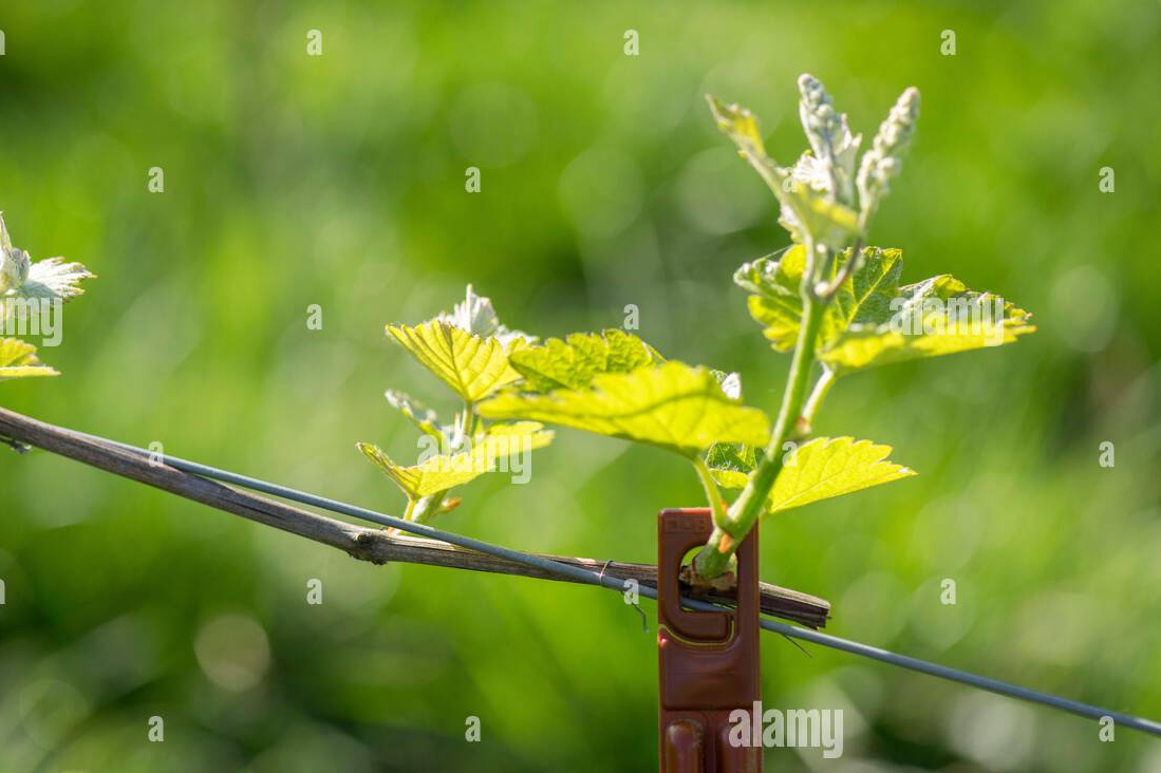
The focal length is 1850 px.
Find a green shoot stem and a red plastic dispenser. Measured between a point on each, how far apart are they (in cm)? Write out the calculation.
Green shoot stem: at (780, 434), depth ≈ 33.1 cm
Red plastic dispenser: at (706, 706), depth ≈ 39.6 cm
Offset across the image ≈ 5.6 cm
Depth offset = 39.6 - 33.1 = 6.5 cm
Straight-line distance = sqrt(offset across the image^2 + depth offset^2) = sqrt(5.6^2 + 6.5^2) = 8.6 cm
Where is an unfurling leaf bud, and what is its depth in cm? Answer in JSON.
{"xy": [886, 153], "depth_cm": 30.8}
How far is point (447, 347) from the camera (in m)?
0.399
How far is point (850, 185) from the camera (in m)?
0.320
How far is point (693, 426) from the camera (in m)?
0.329
